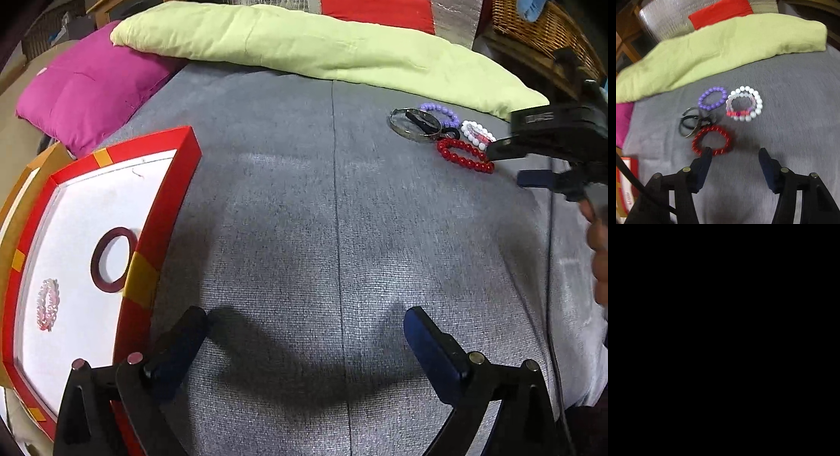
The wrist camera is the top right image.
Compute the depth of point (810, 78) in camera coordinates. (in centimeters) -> The depth is 16.3cm.
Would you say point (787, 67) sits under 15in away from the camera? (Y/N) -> Y
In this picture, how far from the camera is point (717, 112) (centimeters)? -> 19.0cm.
